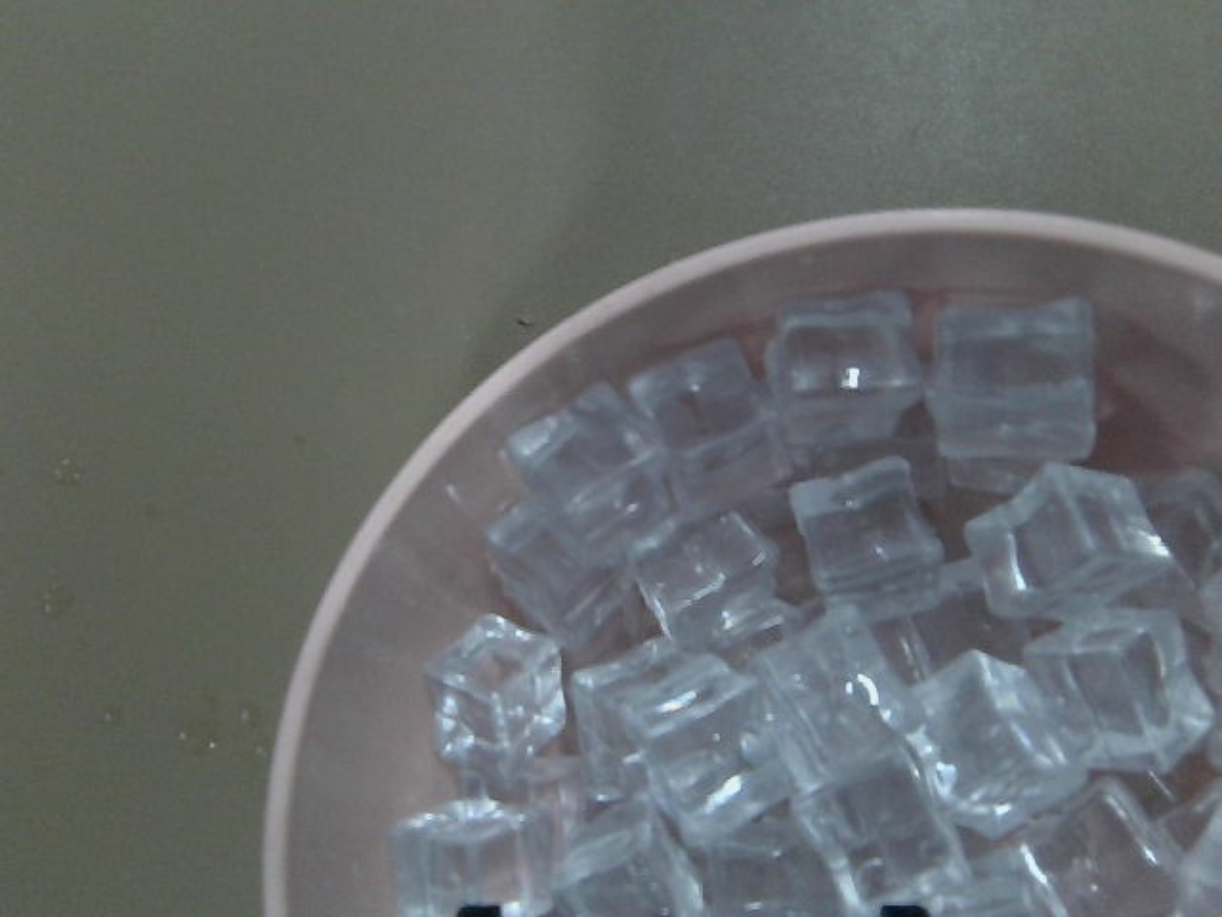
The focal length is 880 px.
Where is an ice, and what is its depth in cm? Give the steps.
Pixel: (711, 411)
Endpoints: (682, 354), (744, 495)
Apparent size = sqrt((744 - 682)^2 + (495 - 354)^2) = 154 px
Physical size ≈ 2.9 cm
Distance = focal length * physical size / apparent size = 880 * 2.9 / 154 = 16.6 cm
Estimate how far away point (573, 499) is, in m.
0.16
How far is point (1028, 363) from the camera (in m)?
0.14
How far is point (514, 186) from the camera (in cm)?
23.6
